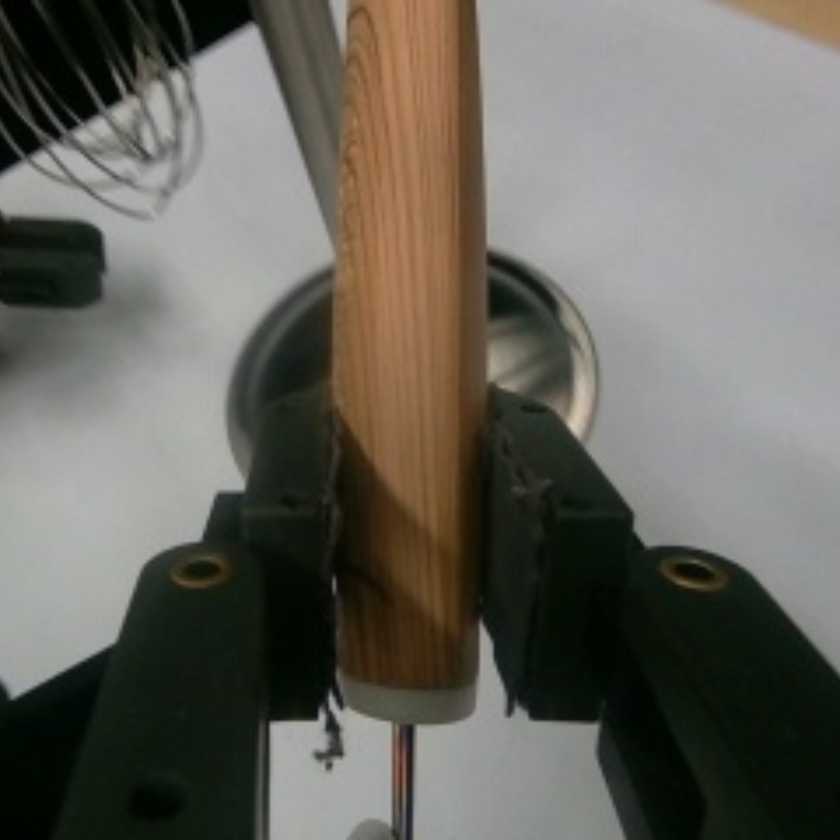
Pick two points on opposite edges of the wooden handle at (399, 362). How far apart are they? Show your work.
True size: about 1.9 cm
Endpoints: (334, 362), (484, 362)
Apparent size = 484 - 334 = 150 px
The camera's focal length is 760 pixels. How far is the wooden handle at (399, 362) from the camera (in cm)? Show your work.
Depth = focal length * true size / apparent size = 760 * 1.9 / 150 = 9.6 cm
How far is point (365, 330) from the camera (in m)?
0.094
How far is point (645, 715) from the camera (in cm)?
6.9
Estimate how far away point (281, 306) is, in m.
0.342
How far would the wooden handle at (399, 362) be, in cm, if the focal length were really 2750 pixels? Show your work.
Depth = focal length * true size / apparent size = 2750 * 1.9 / 150 = 34.8 cm
